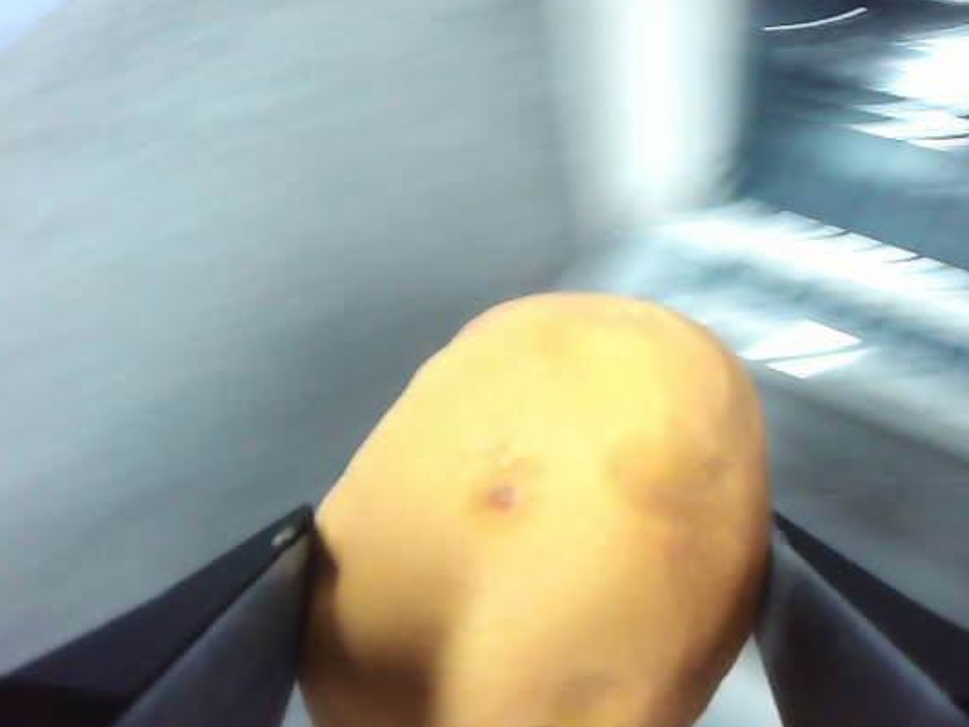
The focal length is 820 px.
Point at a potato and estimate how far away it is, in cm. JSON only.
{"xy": [544, 529], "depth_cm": 9.6}
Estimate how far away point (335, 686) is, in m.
0.108
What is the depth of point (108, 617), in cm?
31.7
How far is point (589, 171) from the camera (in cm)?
39.0
